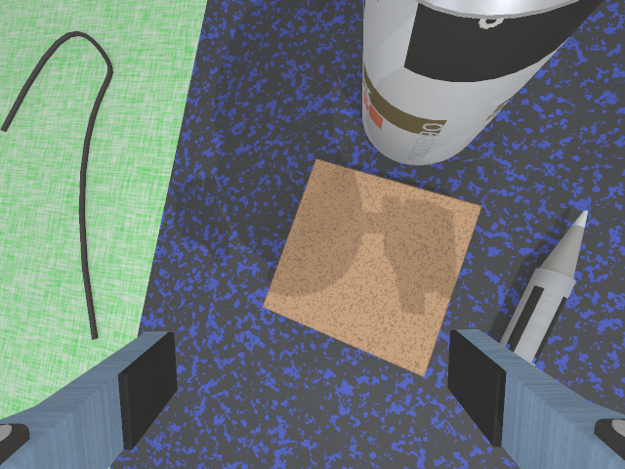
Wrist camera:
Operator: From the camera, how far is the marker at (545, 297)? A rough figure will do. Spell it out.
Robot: One hundred thirty-two millimetres
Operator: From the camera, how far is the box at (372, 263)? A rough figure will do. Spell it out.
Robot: One hundred thirty-five millimetres
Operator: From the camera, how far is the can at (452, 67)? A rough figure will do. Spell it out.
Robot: Eighty-one millimetres
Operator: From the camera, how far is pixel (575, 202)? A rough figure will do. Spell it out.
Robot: One hundred forty-seven millimetres
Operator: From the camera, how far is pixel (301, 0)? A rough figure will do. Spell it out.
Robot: One hundred ninety-three millimetres
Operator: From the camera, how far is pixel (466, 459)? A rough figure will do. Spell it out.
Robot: One hundred forty-five millimetres
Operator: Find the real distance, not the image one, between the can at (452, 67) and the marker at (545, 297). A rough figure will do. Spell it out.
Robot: One hundred twenty-six millimetres
